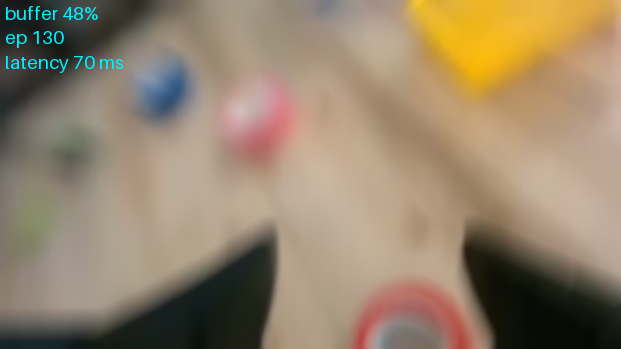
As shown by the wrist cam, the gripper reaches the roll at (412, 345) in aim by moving down.
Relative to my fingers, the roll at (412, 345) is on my right.
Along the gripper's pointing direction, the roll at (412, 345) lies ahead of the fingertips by 6 centimeters.
